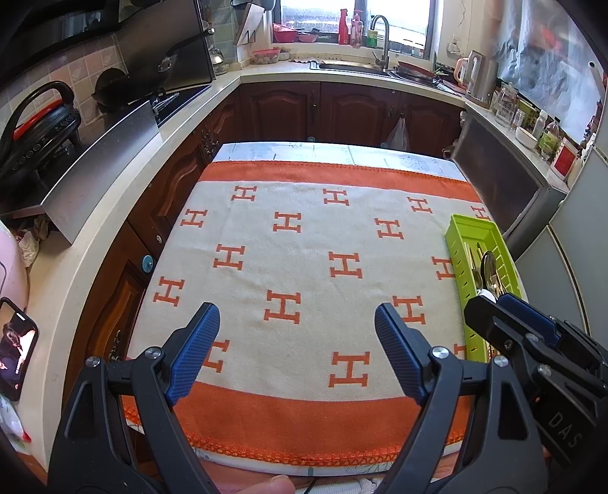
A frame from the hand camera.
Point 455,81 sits 90.4 cm from the camera.
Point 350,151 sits 54.3 cm from the camera.
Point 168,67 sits 48.4 cm from the camera.
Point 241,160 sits 51.2 cm from the camera.
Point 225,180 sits 45.9 cm from the camera.
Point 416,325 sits 27.0 cm from the camera.
